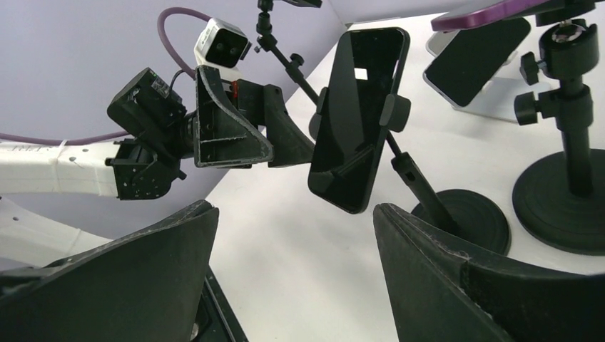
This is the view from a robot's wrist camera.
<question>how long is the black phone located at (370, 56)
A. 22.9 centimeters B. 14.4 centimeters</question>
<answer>B</answer>
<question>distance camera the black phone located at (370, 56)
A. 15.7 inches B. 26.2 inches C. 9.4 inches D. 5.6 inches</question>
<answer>C</answer>
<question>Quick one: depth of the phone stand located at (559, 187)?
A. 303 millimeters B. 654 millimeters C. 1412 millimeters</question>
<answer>A</answer>
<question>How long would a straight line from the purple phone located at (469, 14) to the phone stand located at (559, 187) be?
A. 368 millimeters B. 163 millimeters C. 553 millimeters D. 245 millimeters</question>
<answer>D</answer>
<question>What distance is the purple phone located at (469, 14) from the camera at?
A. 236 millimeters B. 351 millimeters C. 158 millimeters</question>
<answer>C</answer>
